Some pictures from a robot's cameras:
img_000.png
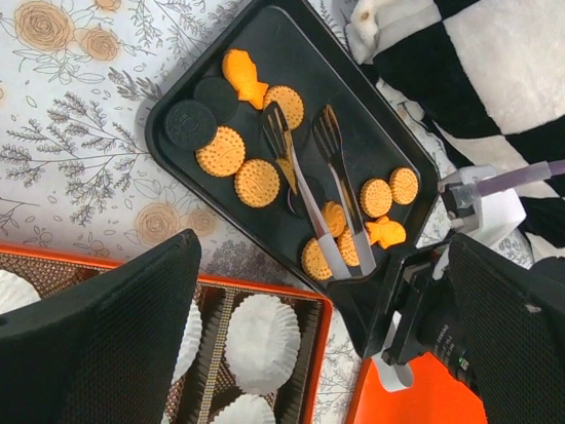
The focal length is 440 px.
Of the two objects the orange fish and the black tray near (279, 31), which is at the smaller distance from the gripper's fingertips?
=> The orange fish
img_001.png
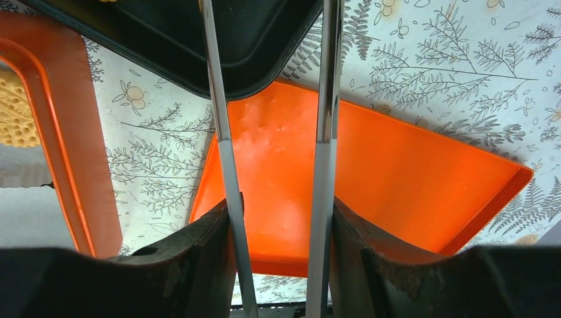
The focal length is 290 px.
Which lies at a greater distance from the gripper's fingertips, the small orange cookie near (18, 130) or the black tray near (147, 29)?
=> The small orange cookie
